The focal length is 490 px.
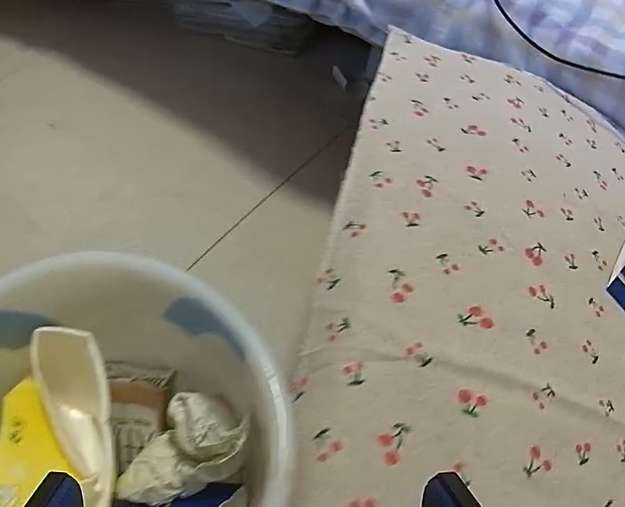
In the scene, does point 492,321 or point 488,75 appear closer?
point 492,321

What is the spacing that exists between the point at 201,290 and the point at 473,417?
13.4 cm

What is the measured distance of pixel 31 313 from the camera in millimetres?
220

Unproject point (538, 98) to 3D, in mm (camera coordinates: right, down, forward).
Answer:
(192, -138, 373)

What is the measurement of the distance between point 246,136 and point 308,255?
23.5cm

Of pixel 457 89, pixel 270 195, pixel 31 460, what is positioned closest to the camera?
pixel 31 460

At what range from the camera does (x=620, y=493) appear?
7.34 inches

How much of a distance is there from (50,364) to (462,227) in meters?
0.234

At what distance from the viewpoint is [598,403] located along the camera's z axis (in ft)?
0.701

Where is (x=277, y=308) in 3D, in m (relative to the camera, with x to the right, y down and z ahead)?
(-0.042, 0.065, 0.576)

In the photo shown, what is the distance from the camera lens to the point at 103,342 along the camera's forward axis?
0.854 feet

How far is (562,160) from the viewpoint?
1.074 ft

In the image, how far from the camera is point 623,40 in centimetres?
36.5

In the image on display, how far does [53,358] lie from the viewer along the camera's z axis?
0.222 meters

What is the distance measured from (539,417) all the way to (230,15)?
0.869 meters

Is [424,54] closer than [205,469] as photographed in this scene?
No

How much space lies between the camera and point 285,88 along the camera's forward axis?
83.3cm

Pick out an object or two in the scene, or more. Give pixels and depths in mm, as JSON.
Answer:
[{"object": "cherry-print sheet", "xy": [509, 447], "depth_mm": 192}]
